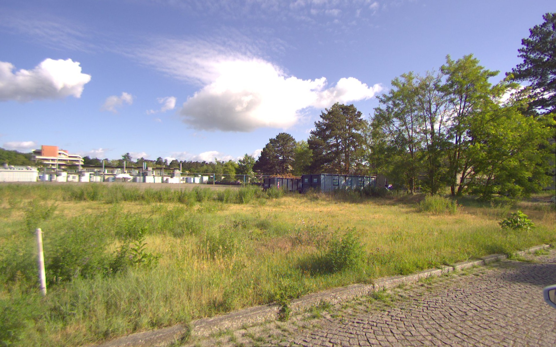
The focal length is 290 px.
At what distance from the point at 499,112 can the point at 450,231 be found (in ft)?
51.4

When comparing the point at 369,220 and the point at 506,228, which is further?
the point at 369,220

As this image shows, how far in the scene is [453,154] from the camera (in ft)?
70.3

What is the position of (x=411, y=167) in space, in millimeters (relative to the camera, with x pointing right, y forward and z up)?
(9858, 21489, 554)

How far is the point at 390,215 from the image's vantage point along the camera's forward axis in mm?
11439

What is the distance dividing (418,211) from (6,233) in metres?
14.1

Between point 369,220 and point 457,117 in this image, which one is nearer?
point 369,220

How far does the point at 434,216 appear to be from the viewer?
36.8 feet

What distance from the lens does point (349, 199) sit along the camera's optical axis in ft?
58.4

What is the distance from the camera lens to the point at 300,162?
77.4 metres

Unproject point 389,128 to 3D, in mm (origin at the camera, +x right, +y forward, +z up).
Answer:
(8616, 22493, 3606)

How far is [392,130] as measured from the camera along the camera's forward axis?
25.6m

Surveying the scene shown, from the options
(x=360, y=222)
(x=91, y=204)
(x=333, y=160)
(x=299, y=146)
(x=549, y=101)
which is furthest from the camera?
(x=299, y=146)

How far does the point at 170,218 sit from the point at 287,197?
409 inches

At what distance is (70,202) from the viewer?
1309cm

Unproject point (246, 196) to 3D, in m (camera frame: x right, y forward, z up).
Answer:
(-1.93, 16.57, -1.17)

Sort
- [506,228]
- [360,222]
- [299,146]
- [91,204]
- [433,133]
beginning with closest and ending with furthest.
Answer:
[506,228] < [360,222] < [91,204] < [433,133] < [299,146]

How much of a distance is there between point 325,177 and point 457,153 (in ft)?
32.3

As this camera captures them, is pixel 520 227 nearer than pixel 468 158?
Yes

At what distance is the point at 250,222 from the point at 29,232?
5436 millimetres

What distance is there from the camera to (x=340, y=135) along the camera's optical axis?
243 feet

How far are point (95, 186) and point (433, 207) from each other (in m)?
16.7

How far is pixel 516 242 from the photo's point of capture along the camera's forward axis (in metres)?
6.83
